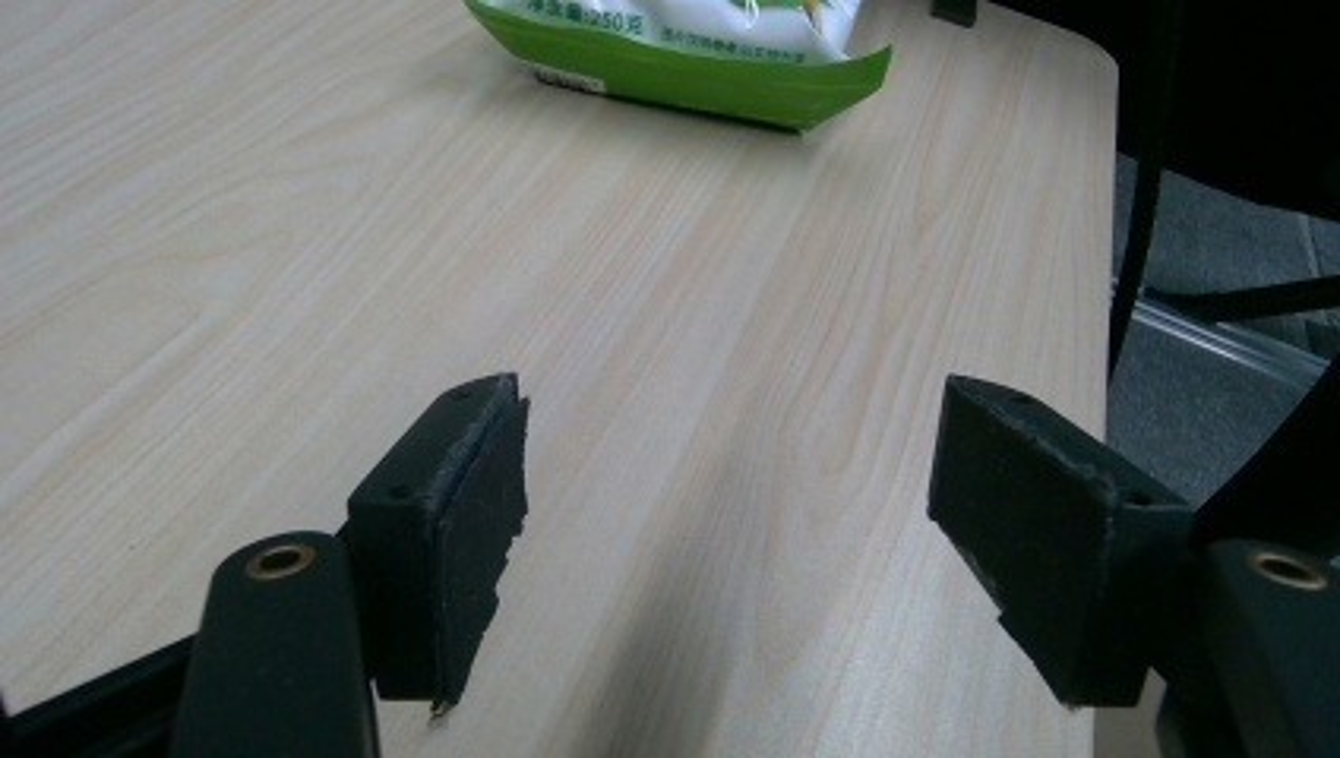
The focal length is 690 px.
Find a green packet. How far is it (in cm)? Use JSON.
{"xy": [779, 80], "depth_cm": 22.0}
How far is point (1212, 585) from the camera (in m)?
0.063
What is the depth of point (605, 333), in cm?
18.7
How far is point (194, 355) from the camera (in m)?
0.165
